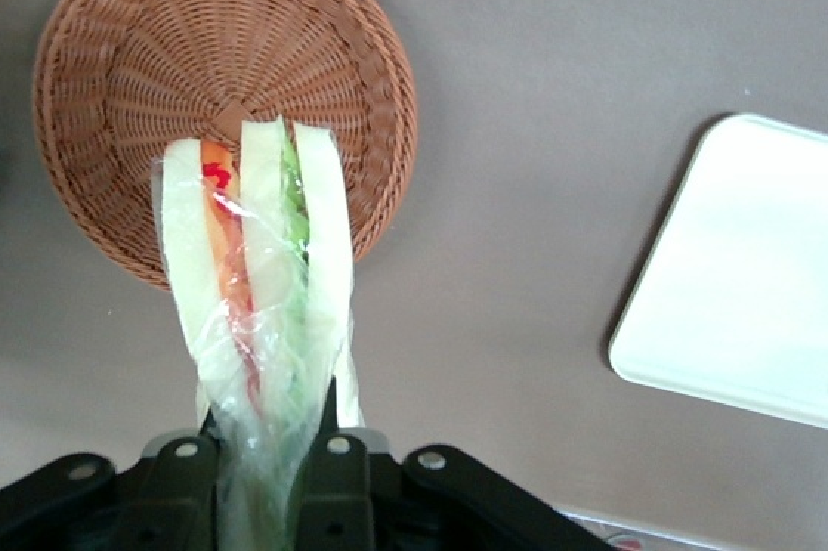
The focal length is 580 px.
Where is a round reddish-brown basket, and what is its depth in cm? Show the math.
Location: (204, 25)
Opposite edges: (36, 125), (409, 68)
Size in pixels = sqrt((409 - 36)^2 + (125 - 68)^2) = 377 px
True size: about 28.6 cm
Depth = focal length * true size / size in pixels = 580 * 28.6 / 377 = 44.0 cm
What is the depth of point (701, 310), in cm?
53.1
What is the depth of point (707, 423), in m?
0.571
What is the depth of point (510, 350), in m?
0.548
